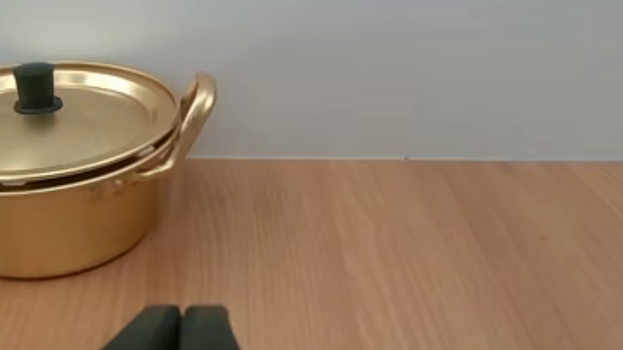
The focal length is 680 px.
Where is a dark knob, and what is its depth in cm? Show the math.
Location: (37, 87)
Edge pixels: (36, 62), (38, 114)
Size in pixels = sqrt((38 - 36)^2 + (114 - 62)^2) = 52 px
Actual size: about 3.0 cm
Distance from the camera = focal length * actual size / size in pixels = 680 * 3.0 / 52 = 39.2 cm
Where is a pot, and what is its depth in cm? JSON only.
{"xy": [38, 219], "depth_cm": 34.6}
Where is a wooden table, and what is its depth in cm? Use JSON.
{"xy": [507, 337], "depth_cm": 33.9}
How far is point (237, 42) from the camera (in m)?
0.468
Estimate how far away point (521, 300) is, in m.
0.364
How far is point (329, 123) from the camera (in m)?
0.499
